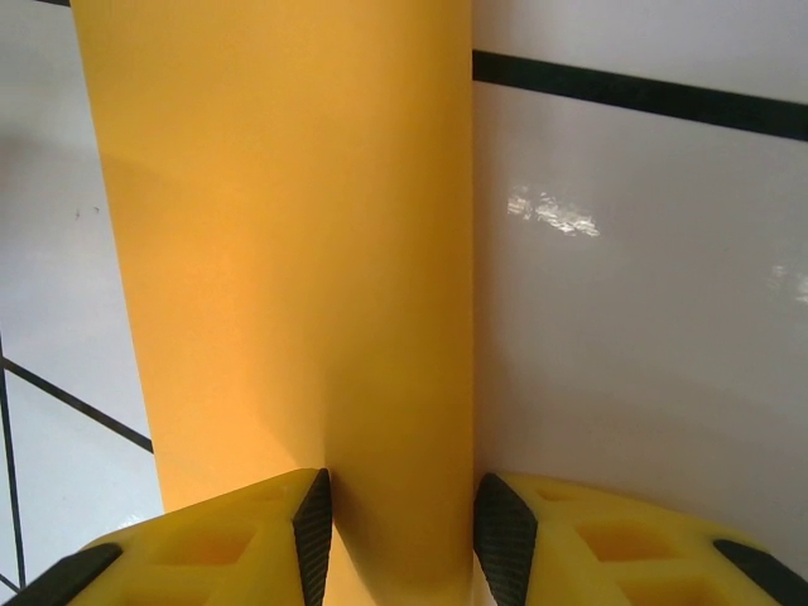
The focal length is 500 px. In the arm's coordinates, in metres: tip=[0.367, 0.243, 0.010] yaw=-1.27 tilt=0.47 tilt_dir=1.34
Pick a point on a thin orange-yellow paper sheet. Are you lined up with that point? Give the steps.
Thin orange-yellow paper sheet: at (284, 139)
Going straight down, the gripper lands at: (414, 492)
Error right in the image ≈ -0.019 m
Error up in the image ≈ 0.063 m
Image right, in the arm's axes = (cos(yaw), sin(yaw)) = (cos(-1.27), sin(-1.27)) = (0.296, -0.955)
Image up, in the arm's axes = (-sin(yaw), cos(yaw)) = (0.955, 0.296)
Move = error right · image right + error up · image up = -0.019 · (0.296, -0.955) + 0.063 · (0.955, 0.296) = (0.055, 0.037) m
Goal = tip + move = (0.367, 0.243) + (0.055, 0.037) = (0.422, 0.280) m
Distance to move = √(0.055² + 0.037²) = 0.066 m
Lined up (within 0.02 m)? 0.066 ≥ 0.02, so no
